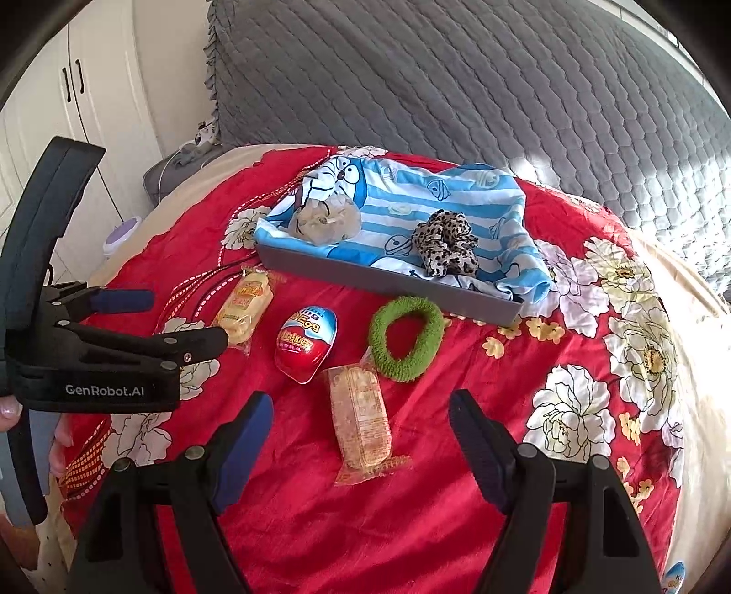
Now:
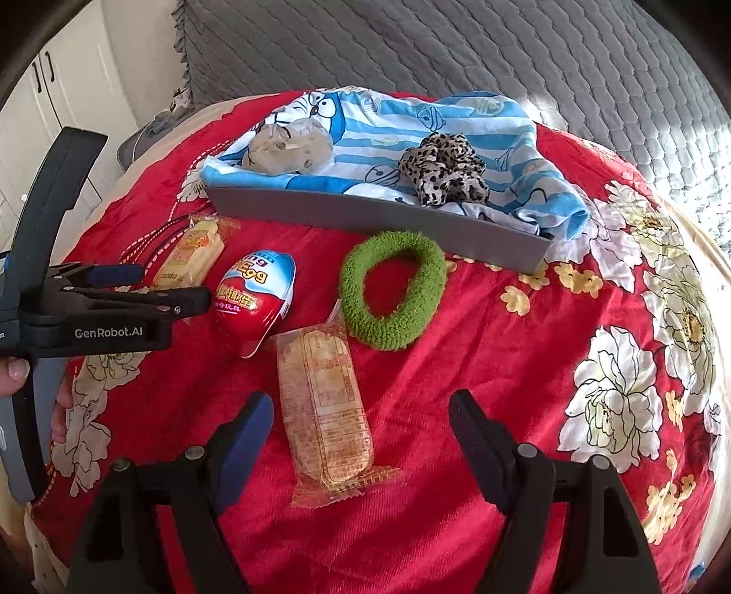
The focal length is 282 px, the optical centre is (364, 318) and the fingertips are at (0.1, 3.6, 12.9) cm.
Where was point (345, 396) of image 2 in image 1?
[376, 409]
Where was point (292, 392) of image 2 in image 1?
[340, 407]
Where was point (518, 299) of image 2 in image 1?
[495, 347]
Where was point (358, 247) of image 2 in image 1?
[382, 309]
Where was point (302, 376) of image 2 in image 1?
[347, 396]
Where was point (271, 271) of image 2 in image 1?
[321, 323]
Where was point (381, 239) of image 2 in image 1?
[399, 303]
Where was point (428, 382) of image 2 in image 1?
[428, 404]
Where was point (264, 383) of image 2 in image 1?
[315, 401]
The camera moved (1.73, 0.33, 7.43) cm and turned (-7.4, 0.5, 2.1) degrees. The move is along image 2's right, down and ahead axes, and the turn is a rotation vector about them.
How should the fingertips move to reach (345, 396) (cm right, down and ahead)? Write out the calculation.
Match in image 1: (376, 409)
Lens distortion: small
With the camera's turn undone = (376, 409) rotated by (7.4, -0.5, -2.1) degrees = (376, 370)
Shift in x = 376 - 345 = 31 px
Pixels from centre = 376 - 364 = 12 px
Depth = (focal length * move right - pixels from centre * move ahead) / shift = (282 * 1.73 - 12 * 7.43) / 31 = (487.86 - 89.16) / 31 = 398.7 / 31 = 12.9 cm
Right of the camera = (x - centre x) * depth / focal length = (345 - 364) * 12.9 / 282 = -0.9 cm
Down from the camera = (y - centre y) * depth / focal length = (396 - 318) * 12.9 / 282 = 3.6 cm
From the fingertips = (right, down, depth) - fingertips = (-0.9, 3.6, 12.9) - (0.1, 3.6, 12.9) = (-1.0, 0.0, 0.0) cm
Would closing now pinch that exact spot? yes
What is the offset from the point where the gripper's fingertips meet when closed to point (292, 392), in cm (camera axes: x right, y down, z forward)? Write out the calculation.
Match in image 1: (340, 407)
Lens distortion: small
With the camera's turn undone = (340, 407) rotated by (7.4, -0.5, -2.1) degrees = (341, 369)
Shift in x = 341 - 292 = 49 px
Pixels from centre = 341 - 364 = -23 px
Depth = (focal length * move right - pixels from centre * move ahead) / shift = (282 * 1.73 - (-23) * 7.43) / 49 = (487.86 - (-170.89)) / 49 = 658.75 / 49 = 13.4 cm
Right of the camera ≈ -3.6 cm
Down from the camera ≈ 3.7 cm
From the fingertips = (right, down, depth) - fingertips = (-3.6, 3.7, 13.4) - (0.1, 3.6, 12.9) = (-3.7, 0.1, 0.5) cm
Would closing now pinch that exact spot? maybe
